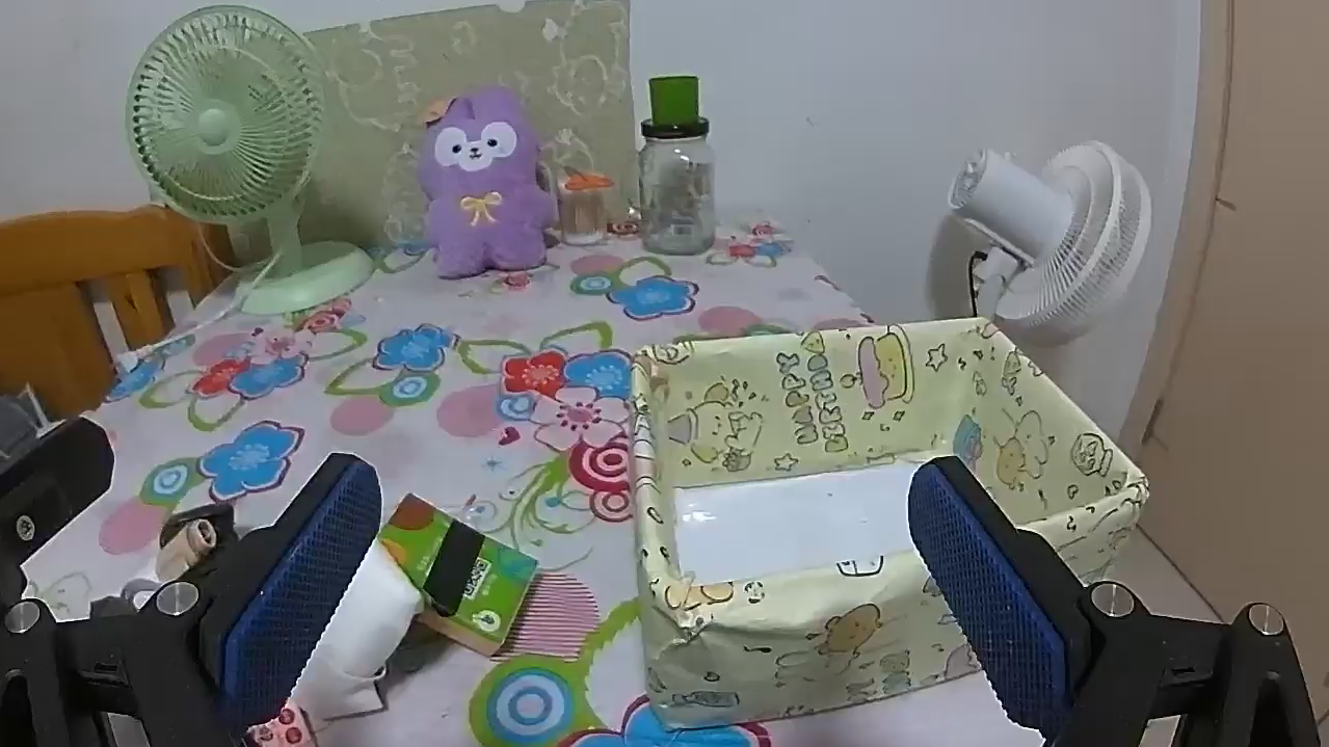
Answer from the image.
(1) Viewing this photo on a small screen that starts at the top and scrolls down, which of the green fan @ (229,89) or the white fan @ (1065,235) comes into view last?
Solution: the white fan
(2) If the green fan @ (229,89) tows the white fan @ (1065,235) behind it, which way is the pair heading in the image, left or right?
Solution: left
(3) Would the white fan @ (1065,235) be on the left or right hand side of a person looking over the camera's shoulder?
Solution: right
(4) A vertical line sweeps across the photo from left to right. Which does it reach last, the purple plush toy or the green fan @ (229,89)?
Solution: the purple plush toy
